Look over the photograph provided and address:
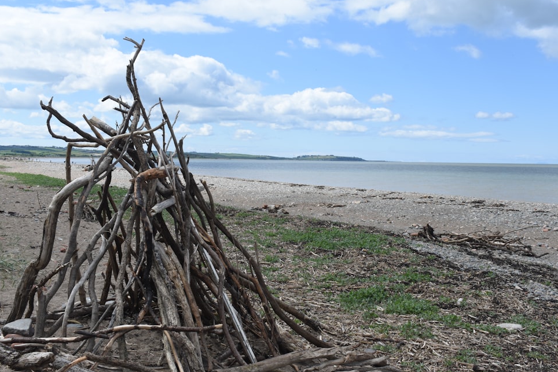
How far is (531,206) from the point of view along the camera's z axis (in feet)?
76.5

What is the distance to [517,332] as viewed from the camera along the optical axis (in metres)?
5.52

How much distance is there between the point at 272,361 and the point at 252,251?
18.9ft

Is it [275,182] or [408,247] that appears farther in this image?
[275,182]

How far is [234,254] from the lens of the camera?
8539 mm

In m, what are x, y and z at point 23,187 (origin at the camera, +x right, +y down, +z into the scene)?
(-10.04, 0.07, 18.40)

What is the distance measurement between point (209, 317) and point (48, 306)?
207cm

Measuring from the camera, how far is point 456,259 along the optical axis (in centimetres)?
949

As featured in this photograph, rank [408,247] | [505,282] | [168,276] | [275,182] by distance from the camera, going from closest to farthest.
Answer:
[168,276], [505,282], [408,247], [275,182]

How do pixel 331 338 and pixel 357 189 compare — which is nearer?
pixel 331 338

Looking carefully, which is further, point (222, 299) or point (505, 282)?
point (505, 282)

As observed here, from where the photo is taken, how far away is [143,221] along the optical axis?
3.20m

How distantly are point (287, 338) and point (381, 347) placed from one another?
1298 millimetres

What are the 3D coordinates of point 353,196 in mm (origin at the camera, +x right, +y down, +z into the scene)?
(3964, 588, 25048)

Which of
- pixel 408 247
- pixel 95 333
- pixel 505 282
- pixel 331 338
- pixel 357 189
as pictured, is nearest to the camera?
pixel 95 333

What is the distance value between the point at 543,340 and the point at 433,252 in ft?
15.0

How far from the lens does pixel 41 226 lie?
9.35 meters

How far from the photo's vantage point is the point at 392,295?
6.59 meters

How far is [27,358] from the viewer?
3001 mm

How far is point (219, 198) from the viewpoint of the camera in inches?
932

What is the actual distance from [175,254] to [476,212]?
18.2 metres

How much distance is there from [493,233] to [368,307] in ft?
30.1

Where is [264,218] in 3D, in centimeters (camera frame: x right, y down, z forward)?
(-41, 90, 1307)
